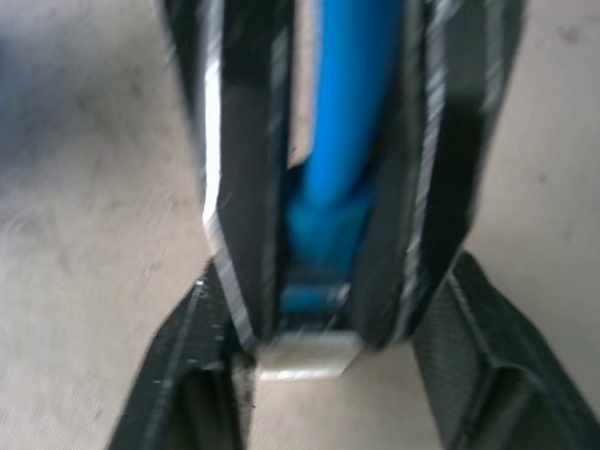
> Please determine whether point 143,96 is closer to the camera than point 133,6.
yes
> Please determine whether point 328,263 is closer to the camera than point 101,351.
yes
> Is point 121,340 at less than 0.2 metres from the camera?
yes
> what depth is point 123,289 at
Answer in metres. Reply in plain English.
About 0.104 metres from the camera.
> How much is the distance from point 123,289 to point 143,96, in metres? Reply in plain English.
Looks like 0.072 metres.
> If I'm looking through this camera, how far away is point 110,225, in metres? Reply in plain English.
Depth: 0.114 metres.
